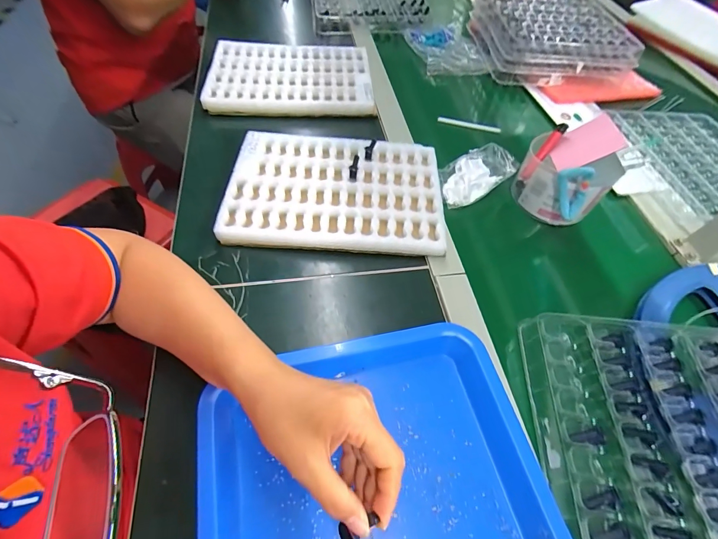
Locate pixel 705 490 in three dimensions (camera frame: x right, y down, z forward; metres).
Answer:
(0.285, 0.182, 0.293)

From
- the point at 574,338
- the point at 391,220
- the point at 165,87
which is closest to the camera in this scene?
the point at 574,338

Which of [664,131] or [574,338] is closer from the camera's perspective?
[574,338]

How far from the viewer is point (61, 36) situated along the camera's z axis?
0.802 m

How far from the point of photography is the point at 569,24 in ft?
2.236

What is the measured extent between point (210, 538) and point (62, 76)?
980mm

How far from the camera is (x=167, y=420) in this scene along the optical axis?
0.312 meters

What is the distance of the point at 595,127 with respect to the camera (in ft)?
1.485

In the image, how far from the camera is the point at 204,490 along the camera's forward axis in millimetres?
280

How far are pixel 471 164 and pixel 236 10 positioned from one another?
0.664 metres

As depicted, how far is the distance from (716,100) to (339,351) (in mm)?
947

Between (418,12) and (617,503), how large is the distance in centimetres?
87.5

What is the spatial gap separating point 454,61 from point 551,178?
423 millimetres

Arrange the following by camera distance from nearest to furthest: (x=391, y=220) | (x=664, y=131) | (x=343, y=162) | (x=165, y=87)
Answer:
(x=391, y=220)
(x=343, y=162)
(x=664, y=131)
(x=165, y=87)

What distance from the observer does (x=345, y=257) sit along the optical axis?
43.5 cm

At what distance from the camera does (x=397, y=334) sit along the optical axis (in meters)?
0.346

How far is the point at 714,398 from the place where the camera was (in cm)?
33.6

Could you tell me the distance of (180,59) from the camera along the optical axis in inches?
33.48

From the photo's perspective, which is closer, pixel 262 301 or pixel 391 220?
pixel 262 301

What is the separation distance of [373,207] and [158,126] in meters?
0.698

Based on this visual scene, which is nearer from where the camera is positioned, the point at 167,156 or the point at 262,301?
the point at 262,301

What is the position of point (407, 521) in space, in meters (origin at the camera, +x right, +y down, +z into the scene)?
(0.039, 0.202, 0.284)

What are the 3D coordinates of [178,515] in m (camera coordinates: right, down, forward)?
(-0.143, 0.195, 0.280)
